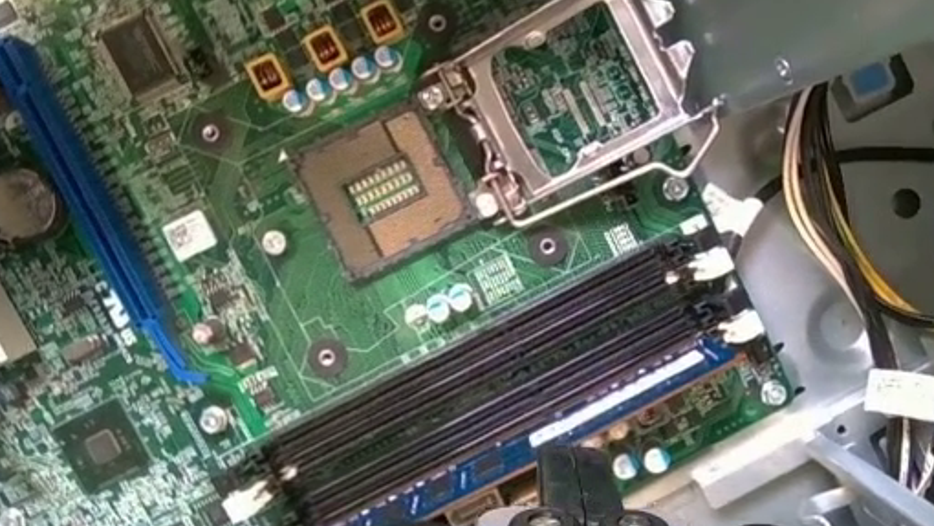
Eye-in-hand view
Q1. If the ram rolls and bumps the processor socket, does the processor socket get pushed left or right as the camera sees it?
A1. left

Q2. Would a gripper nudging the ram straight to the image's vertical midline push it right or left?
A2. left

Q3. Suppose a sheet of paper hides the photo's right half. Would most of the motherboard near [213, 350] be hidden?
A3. no

